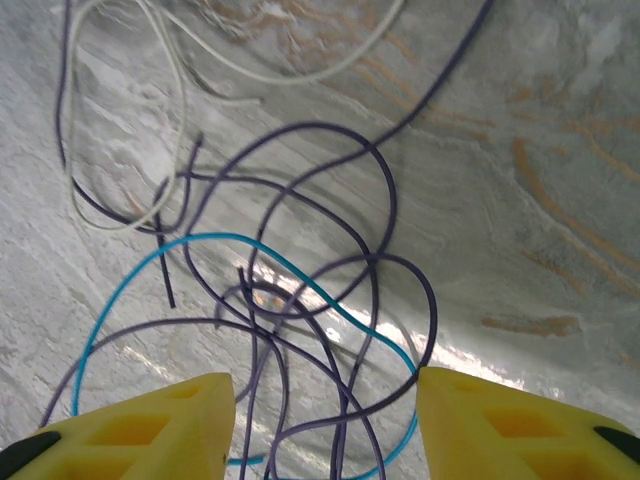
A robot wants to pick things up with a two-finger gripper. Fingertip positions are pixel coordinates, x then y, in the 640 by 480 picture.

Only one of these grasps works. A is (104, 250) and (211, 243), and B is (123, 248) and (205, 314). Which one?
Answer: B

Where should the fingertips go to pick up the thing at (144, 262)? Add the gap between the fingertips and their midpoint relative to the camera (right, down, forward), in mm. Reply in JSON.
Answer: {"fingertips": [[136, 256], [195, 278]], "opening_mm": 27, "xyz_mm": [-57, 10, 143]}

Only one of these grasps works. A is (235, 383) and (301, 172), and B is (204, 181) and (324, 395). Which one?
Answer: A

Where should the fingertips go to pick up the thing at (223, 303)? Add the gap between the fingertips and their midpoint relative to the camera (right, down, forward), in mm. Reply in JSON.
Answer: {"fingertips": [[192, 306], [384, 287]], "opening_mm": 72, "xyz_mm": [-14, 19, 128]}

